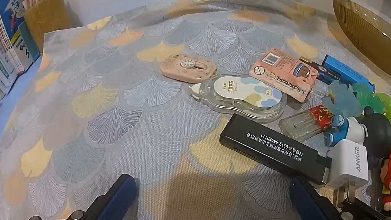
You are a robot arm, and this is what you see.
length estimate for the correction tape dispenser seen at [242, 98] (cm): 7.5
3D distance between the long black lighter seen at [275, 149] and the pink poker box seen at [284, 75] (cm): 7.0
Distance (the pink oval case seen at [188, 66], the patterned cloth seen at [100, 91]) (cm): 9.6
